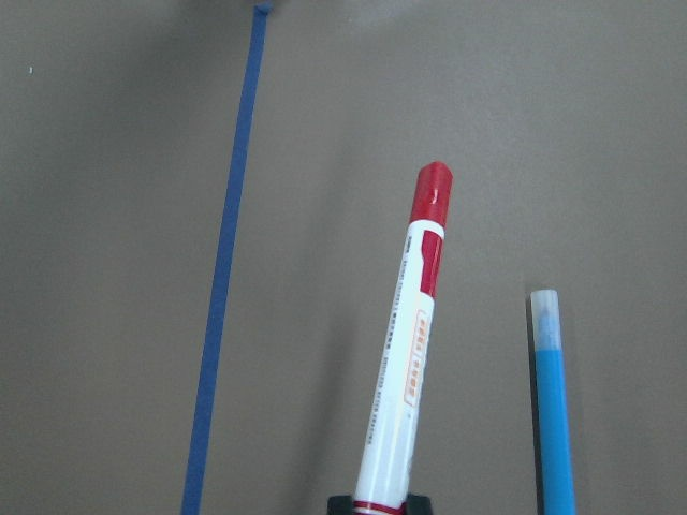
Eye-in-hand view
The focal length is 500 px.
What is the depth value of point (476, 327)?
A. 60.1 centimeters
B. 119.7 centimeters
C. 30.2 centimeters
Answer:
C. 30.2 centimeters
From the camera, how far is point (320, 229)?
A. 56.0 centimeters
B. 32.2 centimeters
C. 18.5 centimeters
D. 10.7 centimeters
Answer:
B. 32.2 centimeters
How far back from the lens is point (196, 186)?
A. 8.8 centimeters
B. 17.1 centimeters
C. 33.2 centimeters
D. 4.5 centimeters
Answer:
C. 33.2 centimeters
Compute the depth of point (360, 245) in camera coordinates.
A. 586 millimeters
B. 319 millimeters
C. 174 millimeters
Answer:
B. 319 millimeters
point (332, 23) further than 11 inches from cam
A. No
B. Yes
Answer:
B. Yes
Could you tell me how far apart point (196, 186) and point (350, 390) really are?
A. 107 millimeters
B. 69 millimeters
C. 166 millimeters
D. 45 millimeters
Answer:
C. 166 millimeters
